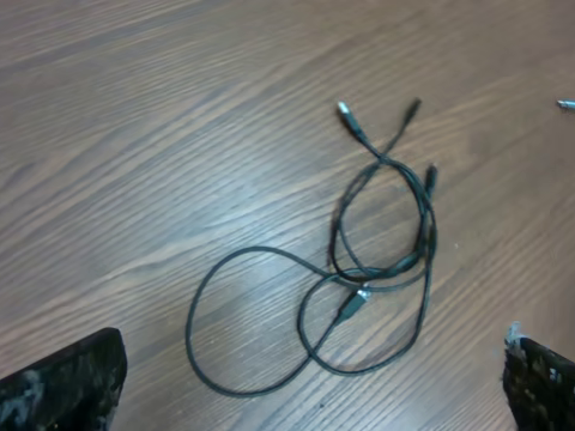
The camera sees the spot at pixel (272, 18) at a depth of 42 cm.
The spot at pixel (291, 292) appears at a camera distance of 38 cm.
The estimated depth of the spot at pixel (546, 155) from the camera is 45 cm.
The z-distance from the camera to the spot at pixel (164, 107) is 39 cm.
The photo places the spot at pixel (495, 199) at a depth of 43 cm.
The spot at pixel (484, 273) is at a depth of 41 cm.
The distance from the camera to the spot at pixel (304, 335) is 37 cm.
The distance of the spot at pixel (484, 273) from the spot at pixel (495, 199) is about 9 cm.
